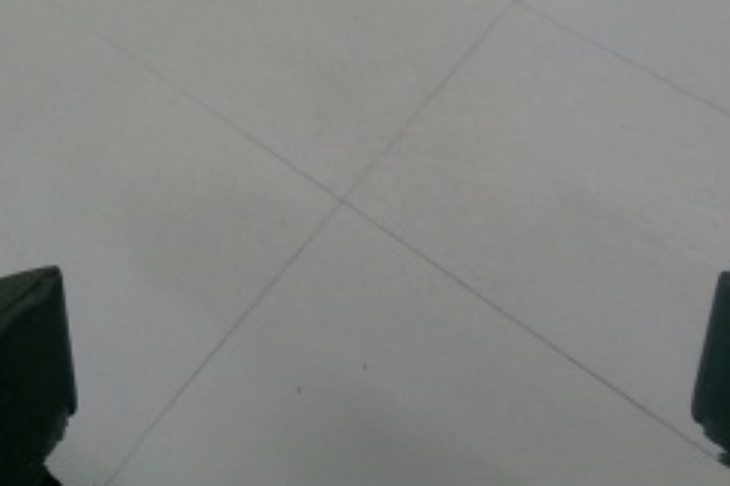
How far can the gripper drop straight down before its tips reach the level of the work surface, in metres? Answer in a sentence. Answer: The drop is 0.068 m.
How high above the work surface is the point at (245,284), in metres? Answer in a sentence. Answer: Its height is 0.000 m.
